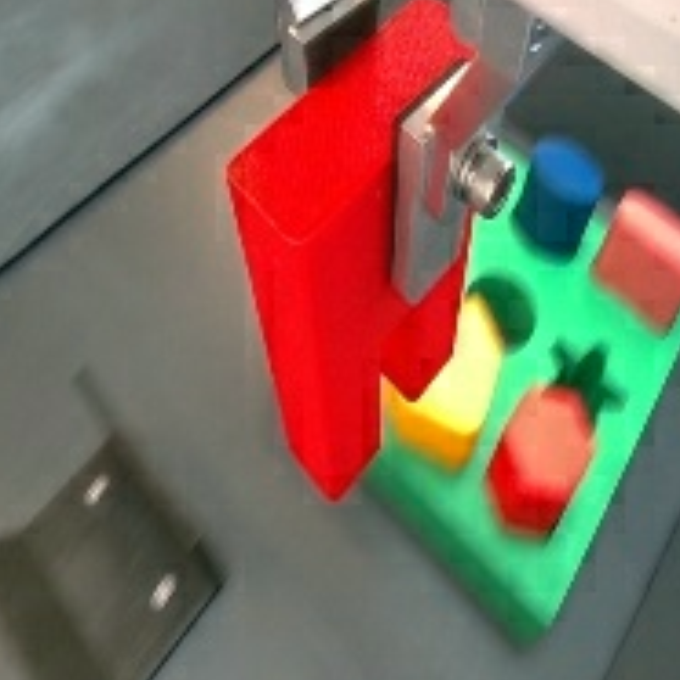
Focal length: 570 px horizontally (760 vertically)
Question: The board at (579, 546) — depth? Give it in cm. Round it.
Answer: Around 34 centimeters.

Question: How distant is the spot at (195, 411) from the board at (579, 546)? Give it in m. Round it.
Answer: Approximately 0.27 meters.

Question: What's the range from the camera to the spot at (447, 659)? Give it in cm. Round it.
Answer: It's 36 centimeters away.

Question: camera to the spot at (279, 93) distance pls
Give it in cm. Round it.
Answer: It's roughly 58 centimeters from the lens.

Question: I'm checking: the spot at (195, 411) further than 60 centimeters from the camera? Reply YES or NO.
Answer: NO.

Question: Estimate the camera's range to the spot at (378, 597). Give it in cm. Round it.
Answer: 38 centimeters, roughly.

